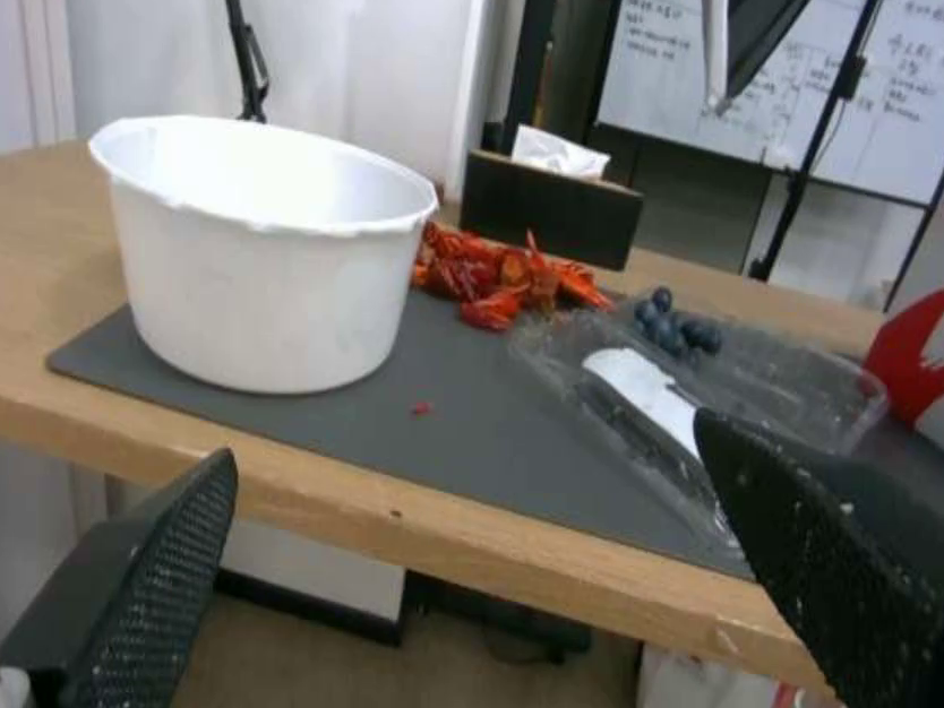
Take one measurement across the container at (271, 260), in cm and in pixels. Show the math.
Actual size ≈ 18.2 cm
Edge pixels: (116, 226), (407, 291)
Apparent size = sqrt((407 - 116)^2 + (291 - 226)^2) = 298 px
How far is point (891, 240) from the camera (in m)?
2.469
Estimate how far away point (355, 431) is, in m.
0.347
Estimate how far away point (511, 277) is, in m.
0.561
